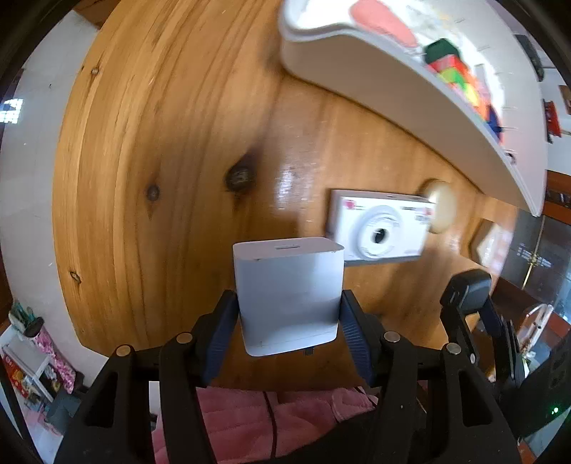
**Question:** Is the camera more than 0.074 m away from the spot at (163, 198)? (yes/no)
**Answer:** yes

